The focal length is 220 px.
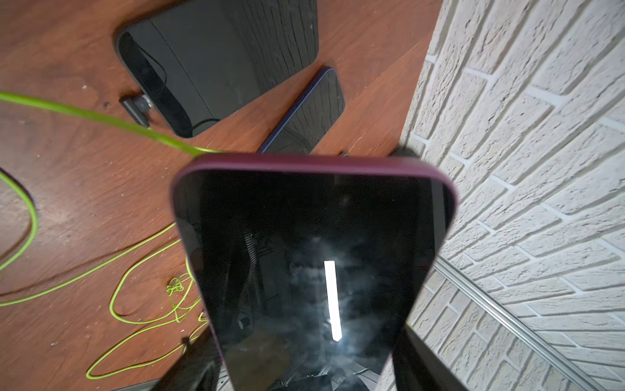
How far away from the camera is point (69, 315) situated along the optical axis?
0.199 m

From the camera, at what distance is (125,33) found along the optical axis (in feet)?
0.394

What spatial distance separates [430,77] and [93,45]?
49.3 cm

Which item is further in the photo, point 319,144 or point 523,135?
point 523,135

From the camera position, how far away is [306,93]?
0.792ft

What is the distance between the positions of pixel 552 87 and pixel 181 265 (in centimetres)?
56.0

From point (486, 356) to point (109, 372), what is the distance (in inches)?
37.31

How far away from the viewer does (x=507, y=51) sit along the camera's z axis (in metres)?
0.326

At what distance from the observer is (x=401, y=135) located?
571mm

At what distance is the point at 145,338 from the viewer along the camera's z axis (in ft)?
0.993

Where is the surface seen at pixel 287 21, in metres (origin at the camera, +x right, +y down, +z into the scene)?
(-0.017, -0.138, 0.180)

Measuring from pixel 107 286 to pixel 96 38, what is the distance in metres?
0.200

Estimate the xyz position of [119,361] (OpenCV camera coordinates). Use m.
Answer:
(-0.253, 0.201, 0.292)

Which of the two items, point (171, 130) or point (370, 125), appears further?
point (370, 125)

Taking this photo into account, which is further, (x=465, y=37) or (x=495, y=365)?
(x=495, y=365)

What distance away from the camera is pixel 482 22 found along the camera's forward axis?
32.5 centimetres

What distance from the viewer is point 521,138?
385 mm
